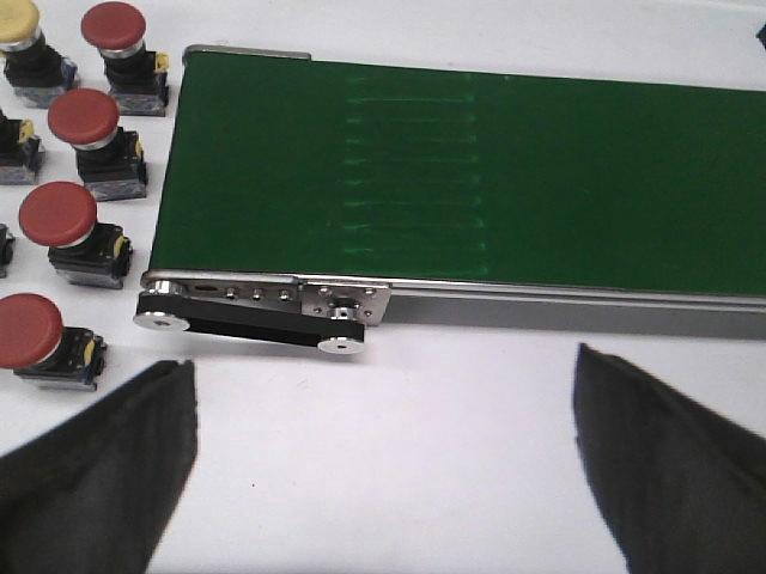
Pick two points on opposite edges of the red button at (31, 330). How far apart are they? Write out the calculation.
Real span ≈ 3.4 cm
Edge pixels: (31, 294), (31, 364)
Apparent span = 364 − 294 = 70 px
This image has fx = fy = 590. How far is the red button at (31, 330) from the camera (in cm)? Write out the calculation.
Depth = focal length × real span ÷ apparent span = 590 × 3.4 ÷ 70 = 28.7 cm
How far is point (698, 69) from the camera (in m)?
0.497
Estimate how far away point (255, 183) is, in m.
0.334
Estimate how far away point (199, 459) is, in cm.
33.7
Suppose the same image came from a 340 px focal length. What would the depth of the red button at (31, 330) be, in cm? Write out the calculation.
Depth = focal length × real span ÷ apparent span = 340 × 3.4 ÷ 70 = 16.5 cm
